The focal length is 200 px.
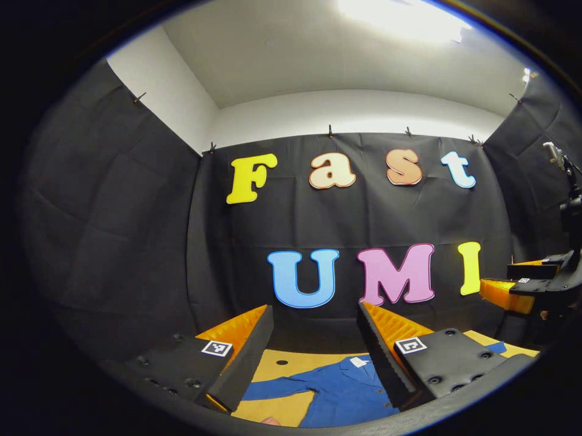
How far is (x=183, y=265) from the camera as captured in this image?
913 mm

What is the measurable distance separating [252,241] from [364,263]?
54.1 cm

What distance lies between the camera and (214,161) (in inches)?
45.43

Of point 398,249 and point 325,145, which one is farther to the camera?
point 325,145

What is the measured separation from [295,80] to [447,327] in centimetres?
280.6

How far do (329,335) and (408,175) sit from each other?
999mm

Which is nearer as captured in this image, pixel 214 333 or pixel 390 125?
pixel 214 333

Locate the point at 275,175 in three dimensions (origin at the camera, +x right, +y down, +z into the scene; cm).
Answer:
(-8.6, -25.7, 102.1)

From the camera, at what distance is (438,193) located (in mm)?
792

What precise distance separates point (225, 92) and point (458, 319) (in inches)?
119.53

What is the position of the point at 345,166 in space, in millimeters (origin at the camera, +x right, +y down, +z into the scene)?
(285, -314, 962)

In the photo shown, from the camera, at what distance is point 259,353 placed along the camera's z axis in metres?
0.10

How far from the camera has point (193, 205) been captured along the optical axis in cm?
104.0

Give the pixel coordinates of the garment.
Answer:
[342, 393]

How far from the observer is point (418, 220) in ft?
2.54

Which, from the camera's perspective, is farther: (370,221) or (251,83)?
(251,83)

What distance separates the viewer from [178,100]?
4.138ft

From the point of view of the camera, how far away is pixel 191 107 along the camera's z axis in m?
1.48
